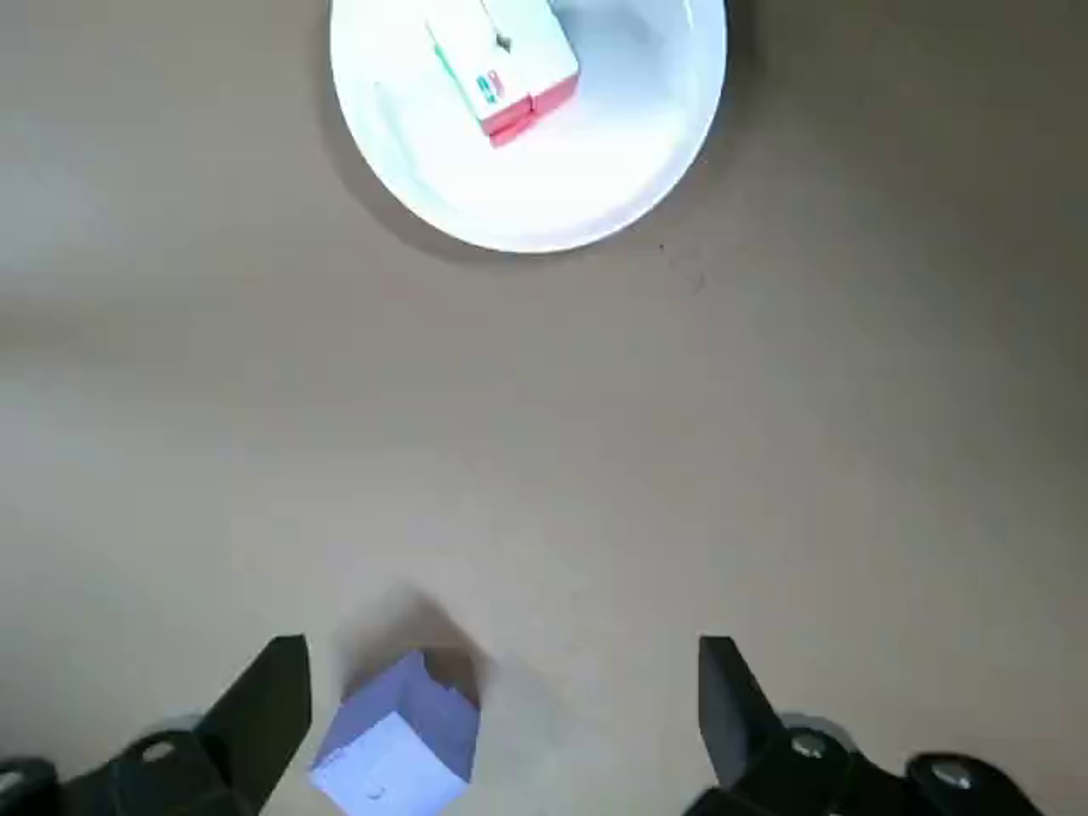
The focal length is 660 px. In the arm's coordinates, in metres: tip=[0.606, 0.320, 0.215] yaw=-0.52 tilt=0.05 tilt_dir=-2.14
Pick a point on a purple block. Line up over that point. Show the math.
Purple block: at (393, 745)
Going straight down, the gripper lands at: (532, 449)
Gap right in the picture ≈ -0.067 m
Gap up in the picture ≈ -0.134 m
Picture right, in the arm's axes = (cos(yaw), sin(yaw)) = (cos(-0.52), sin(-0.52)) = (0.868, -0.497)
Picture up, in the arm's axes = (-sin(yaw), cos(yaw)) = (0.497, 0.868)
Move = gap right × picture right + gap up × picture up = -0.067 × (0.868, -0.497) + (-0.134) × (0.497, 0.868) = (-0.125, -0.083) m
Goal = tip + move = (0.606, 0.320) + (-0.125, -0.083) = (0.481, 0.237) m
Length of the move = √((-0.125)² + (-0.083)²) = 0.150 m
Lined up before the move (within 0.02 m)? 0.150 ≥ 0.02, so no
